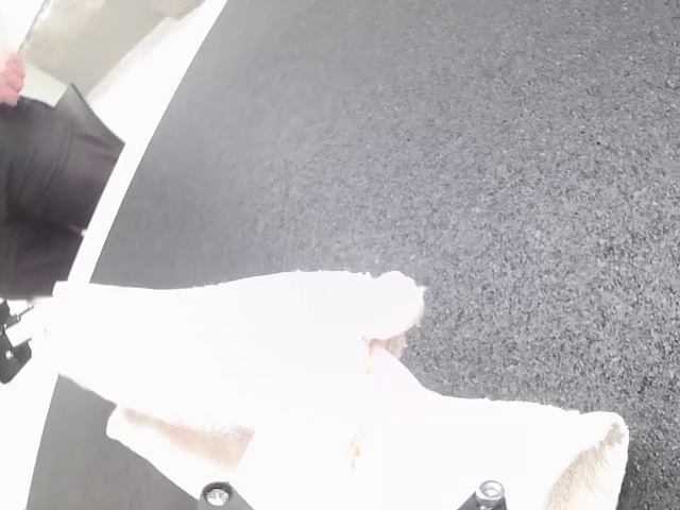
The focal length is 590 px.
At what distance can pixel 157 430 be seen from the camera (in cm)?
39.8

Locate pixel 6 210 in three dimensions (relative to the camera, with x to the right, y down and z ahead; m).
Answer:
(-0.652, -0.106, 0.939)

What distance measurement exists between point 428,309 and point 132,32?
6.040 metres

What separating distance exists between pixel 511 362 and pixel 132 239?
1.726 feet

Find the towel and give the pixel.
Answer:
(245, 330)

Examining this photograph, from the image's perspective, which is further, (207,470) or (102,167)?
(102,167)

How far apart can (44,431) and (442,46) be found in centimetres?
65.3

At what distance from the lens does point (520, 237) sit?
25.9 cm

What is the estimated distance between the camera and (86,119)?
4.517ft

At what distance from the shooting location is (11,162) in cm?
89.7

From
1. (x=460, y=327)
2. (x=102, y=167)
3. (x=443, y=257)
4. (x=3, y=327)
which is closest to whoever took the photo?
(x=460, y=327)

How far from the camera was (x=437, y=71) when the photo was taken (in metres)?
0.360

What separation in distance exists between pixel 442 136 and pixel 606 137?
10.8 centimetres

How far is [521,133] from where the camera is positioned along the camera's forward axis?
0.934 ft

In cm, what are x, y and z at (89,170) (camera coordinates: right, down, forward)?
(-50.4, -18.7, 103.6)

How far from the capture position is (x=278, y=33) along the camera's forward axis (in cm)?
60.2

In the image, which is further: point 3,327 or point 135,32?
point 135,32

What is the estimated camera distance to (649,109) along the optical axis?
0.229 m
